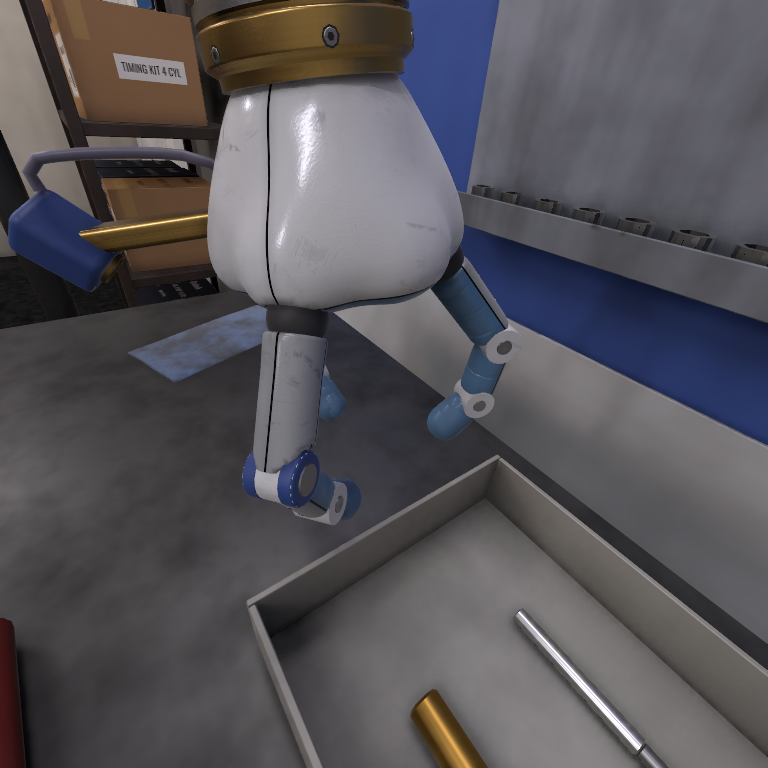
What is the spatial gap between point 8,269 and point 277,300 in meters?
3.766

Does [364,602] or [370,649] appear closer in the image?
[370,649]

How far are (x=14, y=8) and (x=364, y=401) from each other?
12.422 ft

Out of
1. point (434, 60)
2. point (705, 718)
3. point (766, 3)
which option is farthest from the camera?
point (434, 60)

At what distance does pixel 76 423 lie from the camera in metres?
0.367

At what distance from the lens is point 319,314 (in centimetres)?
11.6

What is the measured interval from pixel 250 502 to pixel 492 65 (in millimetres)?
621

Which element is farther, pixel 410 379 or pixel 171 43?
pixel 171 43

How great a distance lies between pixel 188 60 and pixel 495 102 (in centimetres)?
99.8

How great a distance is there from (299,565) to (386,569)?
0.061 m

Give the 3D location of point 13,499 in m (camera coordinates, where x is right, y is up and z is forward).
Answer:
(-0.287, -0.089, 0.295)

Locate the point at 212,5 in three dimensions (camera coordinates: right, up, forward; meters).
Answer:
(-0.039, 0.087, 0.088)

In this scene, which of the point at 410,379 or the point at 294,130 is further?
the point at 410,379

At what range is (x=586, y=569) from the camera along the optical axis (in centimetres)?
25.8

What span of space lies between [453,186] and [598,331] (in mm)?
479

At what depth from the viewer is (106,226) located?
122mm

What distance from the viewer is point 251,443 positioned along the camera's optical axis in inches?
14.20

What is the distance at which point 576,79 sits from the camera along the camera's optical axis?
0.440 metres

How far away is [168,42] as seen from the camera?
1.006m

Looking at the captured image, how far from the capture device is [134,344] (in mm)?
491

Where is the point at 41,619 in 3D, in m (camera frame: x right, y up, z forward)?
(-0.206, -0.142, 0.230)

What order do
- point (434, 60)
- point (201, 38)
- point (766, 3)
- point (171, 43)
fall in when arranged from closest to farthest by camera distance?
point (201, 38), point (766, 3), point (434, 60), point (171, 43)

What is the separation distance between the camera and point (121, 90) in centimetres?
99.6
